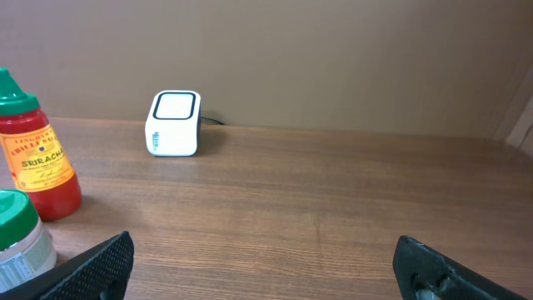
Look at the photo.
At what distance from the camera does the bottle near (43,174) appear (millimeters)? The depth is 310 millimeters.
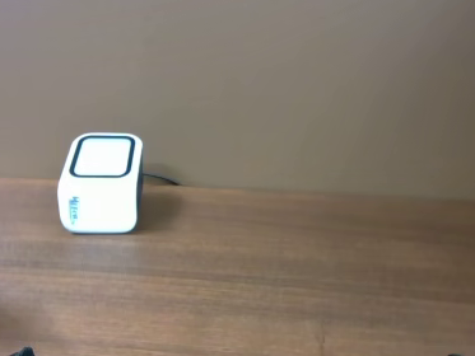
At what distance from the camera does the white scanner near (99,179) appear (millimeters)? The depth is 480 millimeters.
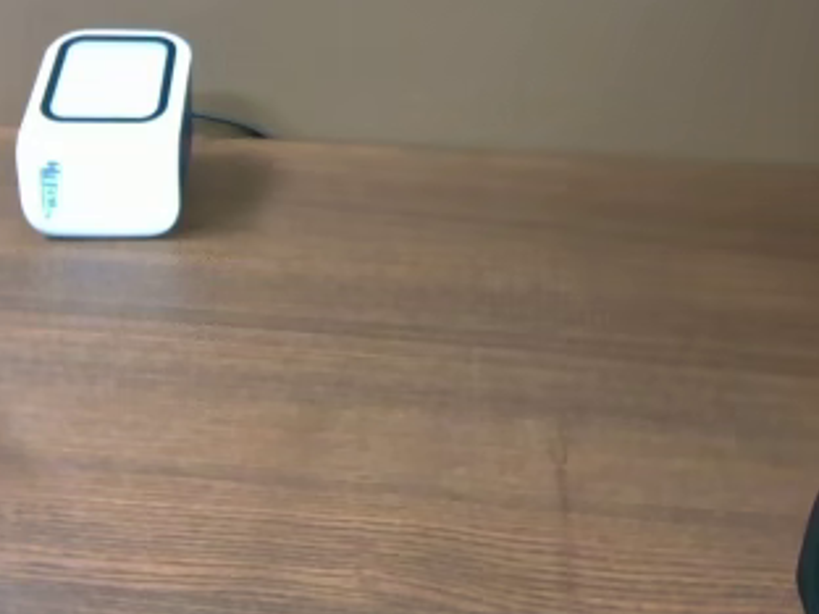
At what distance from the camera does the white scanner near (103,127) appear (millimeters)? The depth is 479 millimeters.
